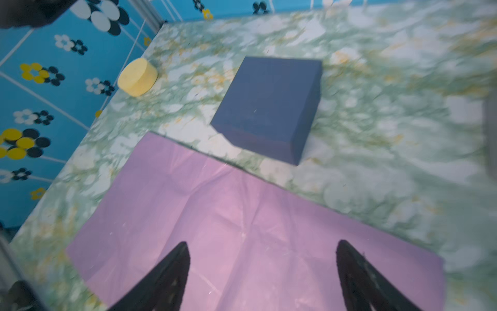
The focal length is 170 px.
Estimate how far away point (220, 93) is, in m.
0.387
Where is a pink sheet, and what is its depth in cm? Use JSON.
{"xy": [261, 238], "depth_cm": 24.5}
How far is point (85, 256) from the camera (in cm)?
32.7
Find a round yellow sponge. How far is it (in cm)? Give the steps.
Pixel: (137, 79)
Edges: (125, 91), (150, 64)
Apparent size = sqrt((150 - 125)^2 + (91 - 64)^2) = 37 px
Actual size ≈ 9.6 cm
Distance = focal length * actual size / apparent size = 170 * 9.6 / 37 = 44.1 cm
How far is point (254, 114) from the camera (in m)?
0.238
